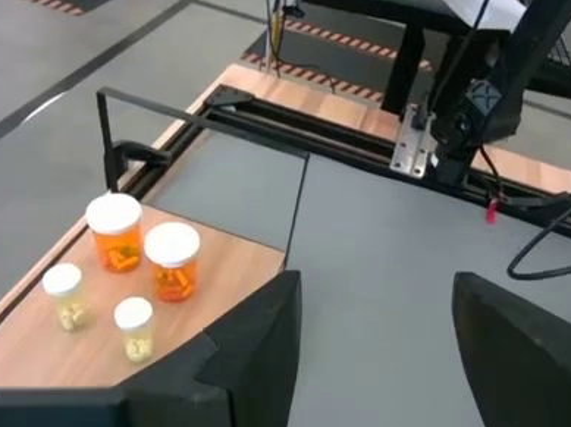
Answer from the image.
Measured at the fingertips, my distance to the small bottle at x=62, y=276 is 34cm.
